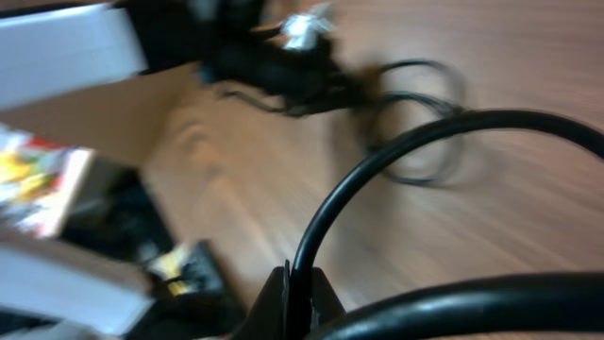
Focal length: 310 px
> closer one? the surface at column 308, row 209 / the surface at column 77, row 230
the surface at column 308, row 209
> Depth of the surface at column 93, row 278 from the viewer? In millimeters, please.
291 mm
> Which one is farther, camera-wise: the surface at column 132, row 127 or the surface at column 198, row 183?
the surface at column 132, row 127
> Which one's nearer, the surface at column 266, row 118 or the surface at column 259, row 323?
the surface at column 259, row 323
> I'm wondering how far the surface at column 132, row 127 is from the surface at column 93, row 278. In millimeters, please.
590 mm
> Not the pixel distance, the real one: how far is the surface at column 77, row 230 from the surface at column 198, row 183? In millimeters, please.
1757 mm
